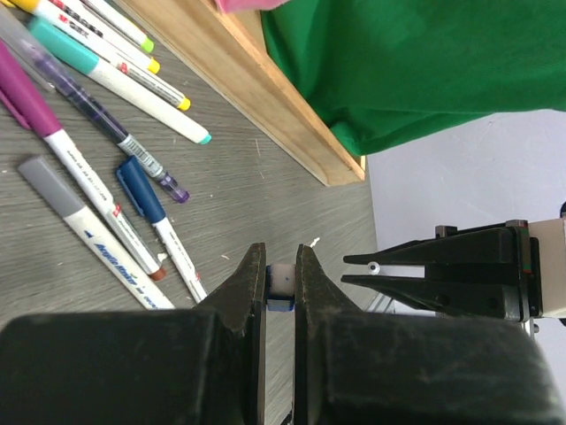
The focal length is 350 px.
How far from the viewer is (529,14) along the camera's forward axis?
26.1 centimetres

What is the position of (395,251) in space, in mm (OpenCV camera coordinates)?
(88, 29, 270)

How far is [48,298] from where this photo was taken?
165 mm

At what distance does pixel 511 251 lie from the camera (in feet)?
0.72

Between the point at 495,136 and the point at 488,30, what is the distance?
382 mm

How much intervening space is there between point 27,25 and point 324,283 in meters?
0.18

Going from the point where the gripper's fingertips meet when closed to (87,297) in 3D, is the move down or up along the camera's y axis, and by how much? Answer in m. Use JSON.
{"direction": "down", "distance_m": 0.027}

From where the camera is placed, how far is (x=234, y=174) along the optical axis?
30.0cm

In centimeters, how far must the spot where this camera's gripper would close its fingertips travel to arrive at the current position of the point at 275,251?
20.0

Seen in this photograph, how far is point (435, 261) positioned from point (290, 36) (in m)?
0.25

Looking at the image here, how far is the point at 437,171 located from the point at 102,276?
615mm

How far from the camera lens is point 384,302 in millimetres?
669

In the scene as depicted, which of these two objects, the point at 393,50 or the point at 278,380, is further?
the point at 278,380

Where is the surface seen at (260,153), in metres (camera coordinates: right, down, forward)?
(-0.022, -0.058, 0.338)

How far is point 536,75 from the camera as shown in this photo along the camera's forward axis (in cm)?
26.5

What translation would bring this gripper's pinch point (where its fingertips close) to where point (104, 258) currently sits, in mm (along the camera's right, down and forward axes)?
(-95, 8, 37)

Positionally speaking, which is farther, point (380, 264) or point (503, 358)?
point (380, 264)

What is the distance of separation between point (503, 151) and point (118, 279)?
25.07 inches

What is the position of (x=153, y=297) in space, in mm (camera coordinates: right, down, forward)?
(-78, 50, 207)

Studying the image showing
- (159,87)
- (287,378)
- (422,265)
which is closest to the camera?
(159,87)

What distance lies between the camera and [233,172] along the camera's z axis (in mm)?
299

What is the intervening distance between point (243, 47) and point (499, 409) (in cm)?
25.0

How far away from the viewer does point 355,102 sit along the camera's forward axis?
0.36 metres

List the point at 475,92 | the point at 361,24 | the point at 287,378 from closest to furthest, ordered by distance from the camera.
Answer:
the point at 475,92, the point at 361,24, the point at 287,378

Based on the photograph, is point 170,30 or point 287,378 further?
point 287,378

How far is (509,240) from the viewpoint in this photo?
22.1 cm

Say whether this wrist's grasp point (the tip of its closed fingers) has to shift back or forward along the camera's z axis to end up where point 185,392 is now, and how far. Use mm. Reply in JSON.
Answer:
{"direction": "back", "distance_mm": 112}
